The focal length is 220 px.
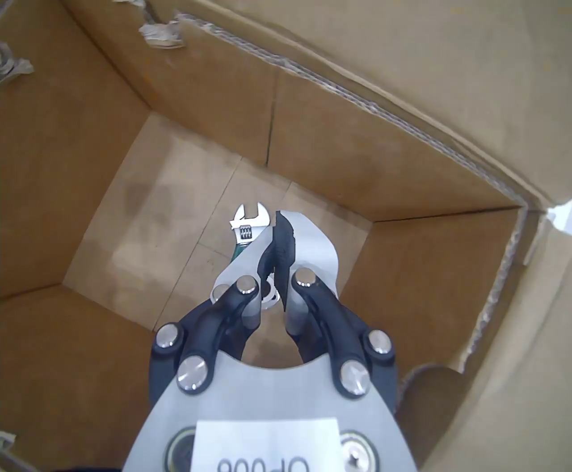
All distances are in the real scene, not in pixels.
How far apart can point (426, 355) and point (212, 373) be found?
0.125 m

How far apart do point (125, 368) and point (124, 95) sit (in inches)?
9.72

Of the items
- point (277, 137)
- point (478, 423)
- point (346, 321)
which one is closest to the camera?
point (346, 321)

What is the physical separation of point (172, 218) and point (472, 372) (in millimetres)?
270

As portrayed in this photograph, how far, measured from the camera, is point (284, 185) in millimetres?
246

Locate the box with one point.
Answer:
[402,156]

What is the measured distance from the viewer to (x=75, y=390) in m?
0.140

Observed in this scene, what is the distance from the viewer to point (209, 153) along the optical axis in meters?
0.241

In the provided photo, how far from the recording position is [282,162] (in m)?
0.205

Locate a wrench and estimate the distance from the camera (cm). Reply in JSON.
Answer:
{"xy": [247, 225], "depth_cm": 23.8}

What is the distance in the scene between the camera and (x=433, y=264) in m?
0.142

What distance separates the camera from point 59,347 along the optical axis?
16.0cm

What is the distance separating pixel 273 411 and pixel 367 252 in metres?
0.209

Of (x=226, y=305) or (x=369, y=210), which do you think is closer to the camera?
(x=226, y=305)

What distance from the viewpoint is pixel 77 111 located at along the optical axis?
15.2cm

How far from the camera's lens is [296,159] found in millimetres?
181

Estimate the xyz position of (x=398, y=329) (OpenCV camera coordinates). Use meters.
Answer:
(0.083, 0.072, 0.145)

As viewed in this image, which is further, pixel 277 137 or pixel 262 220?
pixel 262 220

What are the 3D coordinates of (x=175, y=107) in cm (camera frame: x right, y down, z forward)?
(-9.7, -11.0, 19.6)
